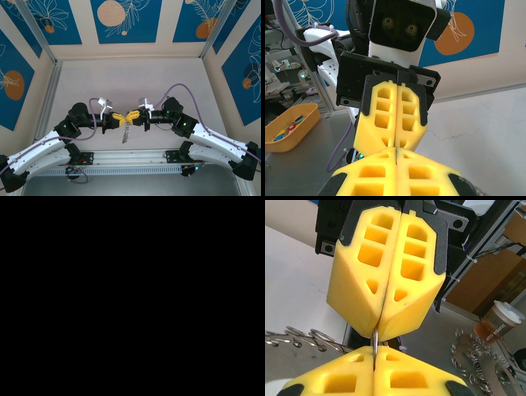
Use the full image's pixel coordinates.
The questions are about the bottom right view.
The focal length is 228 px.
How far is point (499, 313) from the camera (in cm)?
70.6
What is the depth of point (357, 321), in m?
0.092
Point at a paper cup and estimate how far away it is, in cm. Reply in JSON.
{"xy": [498, 320], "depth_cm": 71.4}
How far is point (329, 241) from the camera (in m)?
0.163
